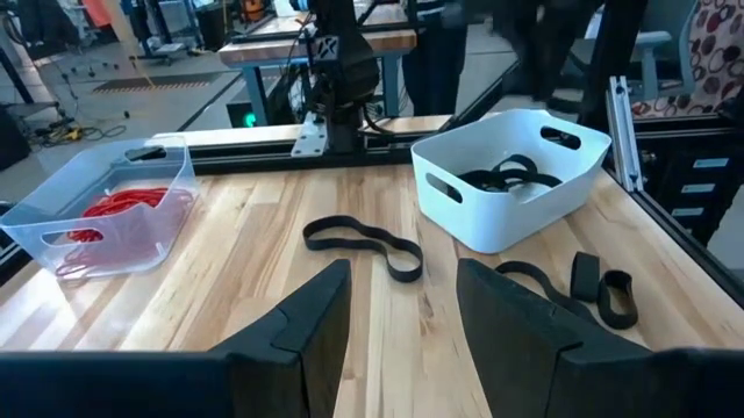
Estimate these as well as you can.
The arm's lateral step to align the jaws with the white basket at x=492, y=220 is 10.2 cm to the right.
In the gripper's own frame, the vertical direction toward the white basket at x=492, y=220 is down.
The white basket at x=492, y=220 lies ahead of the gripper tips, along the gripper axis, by 24.2 cm.
